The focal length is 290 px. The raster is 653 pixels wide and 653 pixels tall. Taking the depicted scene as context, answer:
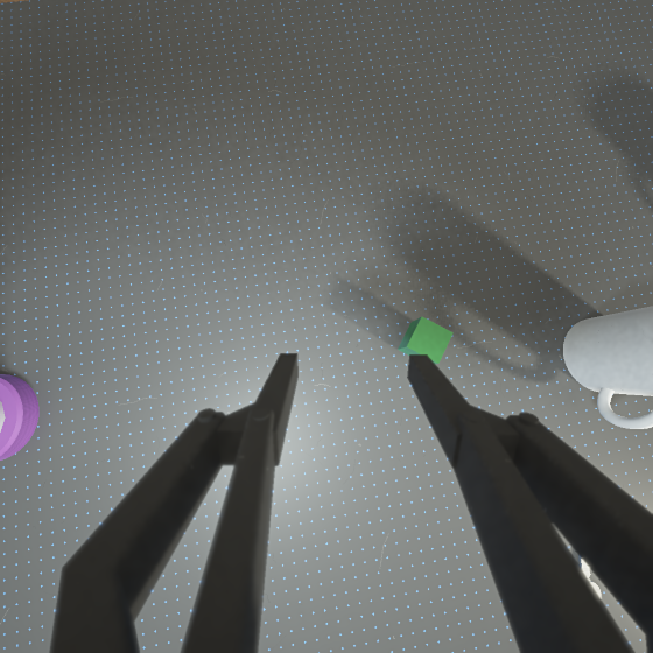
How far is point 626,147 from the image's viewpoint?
37.8 centimetres

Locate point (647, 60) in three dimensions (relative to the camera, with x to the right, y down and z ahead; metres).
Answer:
(0.435, -0.360, 0.399)

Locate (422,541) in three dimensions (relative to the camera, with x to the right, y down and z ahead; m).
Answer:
(0.099, 0.220, 0.302)

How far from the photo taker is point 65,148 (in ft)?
1.18

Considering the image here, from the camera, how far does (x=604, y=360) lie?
0.942 feet

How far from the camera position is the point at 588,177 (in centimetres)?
37.0

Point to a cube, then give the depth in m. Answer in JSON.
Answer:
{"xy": [426, 339], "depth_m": 0.298}

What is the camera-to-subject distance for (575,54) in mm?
398

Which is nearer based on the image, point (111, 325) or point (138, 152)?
point (111, 325)

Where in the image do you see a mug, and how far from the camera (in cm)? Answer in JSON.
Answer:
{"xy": [613, 359], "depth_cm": 27.8}

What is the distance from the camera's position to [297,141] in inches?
14.49

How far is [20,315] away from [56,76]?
309 millimetres

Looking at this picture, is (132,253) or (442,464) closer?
(442,464)

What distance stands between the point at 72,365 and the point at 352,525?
0.34 metres

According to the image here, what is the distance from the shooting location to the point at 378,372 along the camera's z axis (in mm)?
327

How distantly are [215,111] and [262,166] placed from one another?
9.8cm

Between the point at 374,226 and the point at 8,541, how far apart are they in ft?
1.66

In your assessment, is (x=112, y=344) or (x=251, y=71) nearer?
(x=112, y=344)

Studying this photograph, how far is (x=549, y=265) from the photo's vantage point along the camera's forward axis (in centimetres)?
35.1
